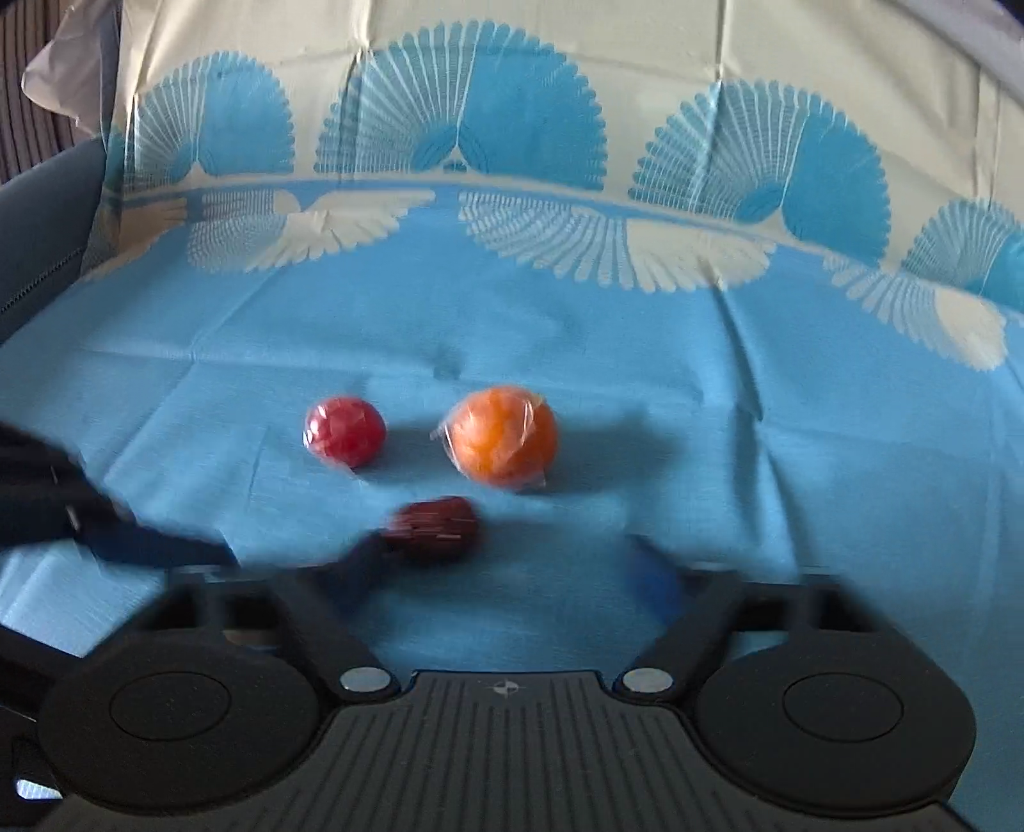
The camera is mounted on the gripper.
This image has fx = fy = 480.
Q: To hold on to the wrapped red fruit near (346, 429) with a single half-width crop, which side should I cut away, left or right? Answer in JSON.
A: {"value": "right"}
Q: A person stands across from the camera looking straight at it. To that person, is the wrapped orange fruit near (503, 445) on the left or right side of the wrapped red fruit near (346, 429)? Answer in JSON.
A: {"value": "left"}
